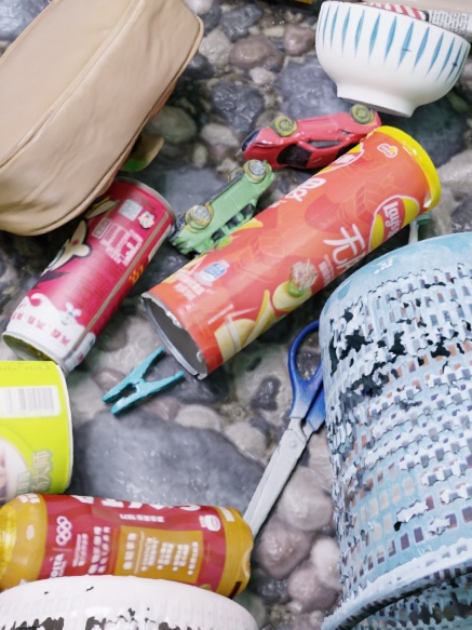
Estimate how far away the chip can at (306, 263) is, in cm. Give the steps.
Edges: (162, 344), (425, 151)
Real size parallel to the image plane ≈ 22.4 cm
Apparent size = sqrt((425 - 162)^2 + (344 - 151)^2) = 326 px
Focal length ≈ 990 px
Depth = focal length * real size / apparent size = 990 * 22.4 / 326 = 68.0 cm
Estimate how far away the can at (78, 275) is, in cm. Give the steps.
Edges: (150, 187), (30, 359)
Real size parallel to the image plane ≈ 13.9 cm
Apparent size = sqrt((150 - 30)^2 + (359 - 187)^2) = 210 px
Depth = focal length * real size / apparent size = 990 * 13.9 / 210 = 65.5 cm
